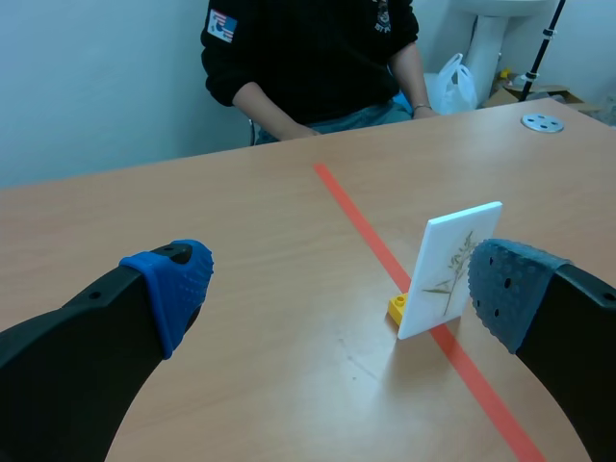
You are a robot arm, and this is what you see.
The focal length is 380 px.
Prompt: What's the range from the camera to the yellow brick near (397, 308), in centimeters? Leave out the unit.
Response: 37.9

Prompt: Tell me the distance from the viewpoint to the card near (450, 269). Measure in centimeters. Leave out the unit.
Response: 33.2

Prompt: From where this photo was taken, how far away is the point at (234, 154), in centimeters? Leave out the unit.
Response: 63.2

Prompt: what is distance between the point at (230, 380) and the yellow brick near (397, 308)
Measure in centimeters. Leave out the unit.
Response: 17.4

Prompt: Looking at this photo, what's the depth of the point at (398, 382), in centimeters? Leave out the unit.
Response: 33.9

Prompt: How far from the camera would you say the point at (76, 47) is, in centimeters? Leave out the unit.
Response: 79.5

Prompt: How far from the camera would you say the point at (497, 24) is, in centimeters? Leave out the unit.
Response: 211.8

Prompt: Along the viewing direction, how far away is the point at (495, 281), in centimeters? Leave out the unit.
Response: 10.6

